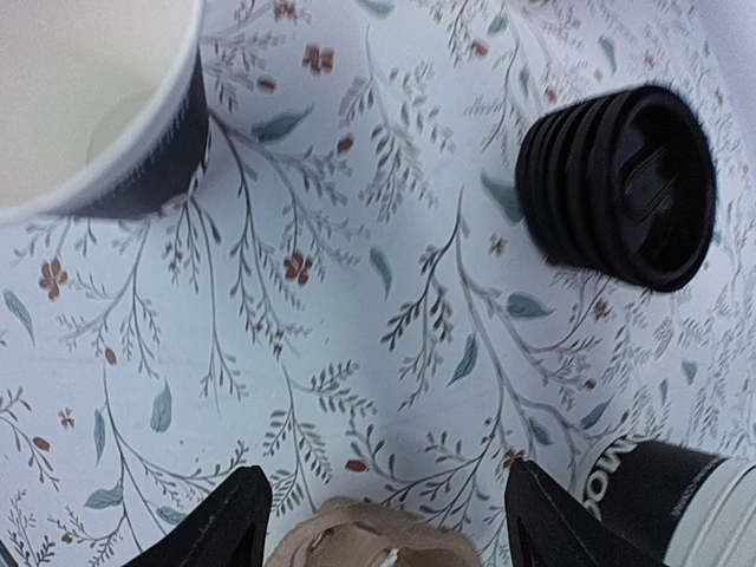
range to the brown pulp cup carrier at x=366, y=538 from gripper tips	7.3 centimeters
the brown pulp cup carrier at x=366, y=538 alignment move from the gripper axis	left by 0.7 centimeters; down by 6.9 centimeters
